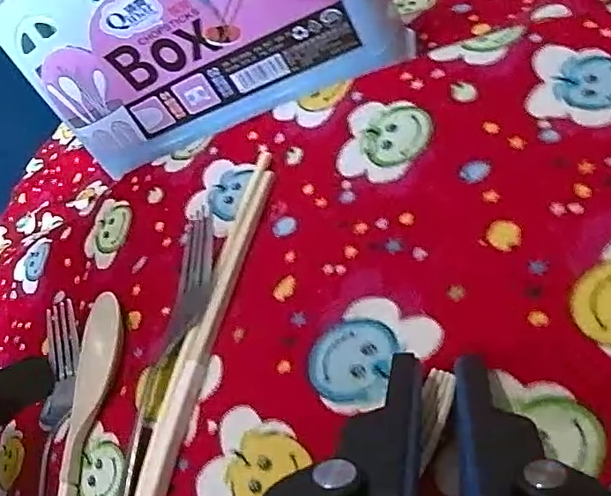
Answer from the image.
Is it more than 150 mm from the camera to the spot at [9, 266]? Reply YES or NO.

YES

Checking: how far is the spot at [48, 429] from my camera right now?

Close to 206 mm.

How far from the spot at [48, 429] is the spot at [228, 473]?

Around 108 mm, point to point.

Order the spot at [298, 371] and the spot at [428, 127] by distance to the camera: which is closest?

The closer one is the spot at [298, 371].

